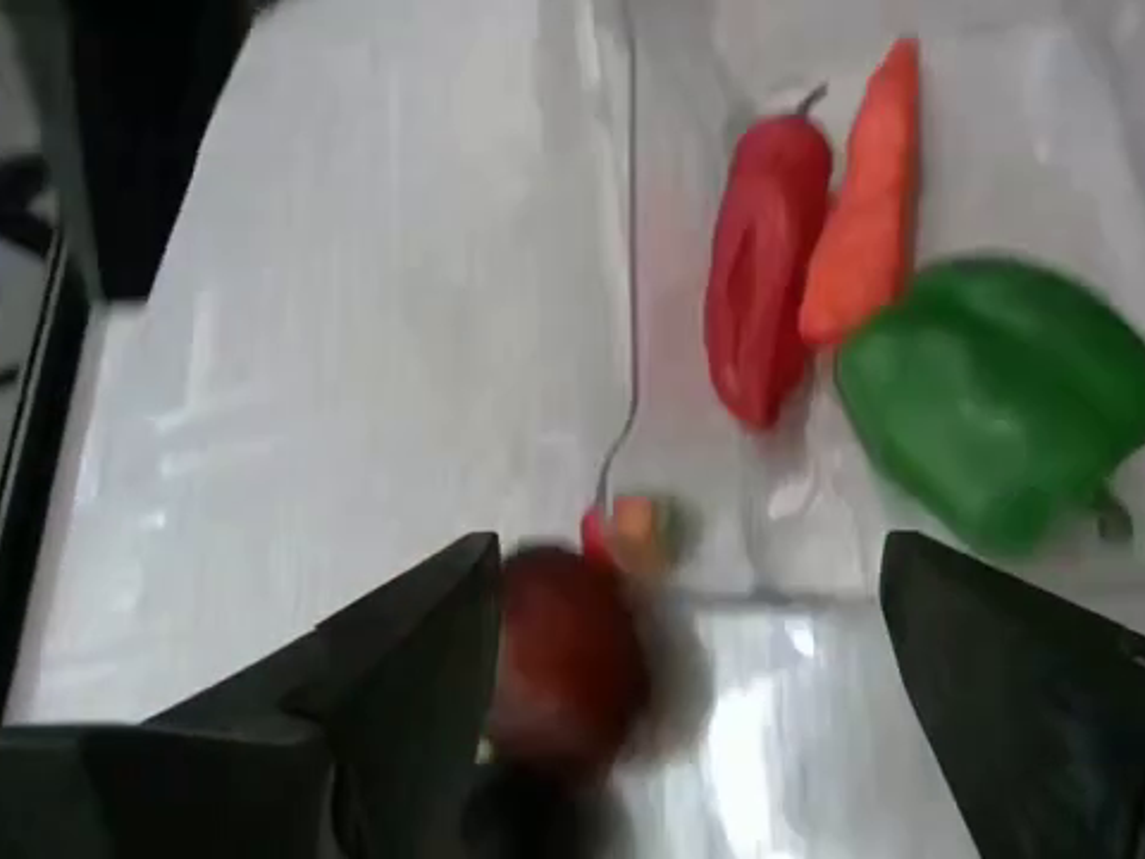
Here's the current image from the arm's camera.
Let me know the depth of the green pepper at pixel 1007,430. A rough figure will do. Estimated at 19 cm.
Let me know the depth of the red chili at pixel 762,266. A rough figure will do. Estimated at 25 cm.
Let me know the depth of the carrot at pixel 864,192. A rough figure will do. Estimated at 26 cm.
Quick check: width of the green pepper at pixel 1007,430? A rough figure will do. roughly 7 cm
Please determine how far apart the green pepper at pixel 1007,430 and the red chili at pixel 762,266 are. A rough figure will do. 10 cm or so.
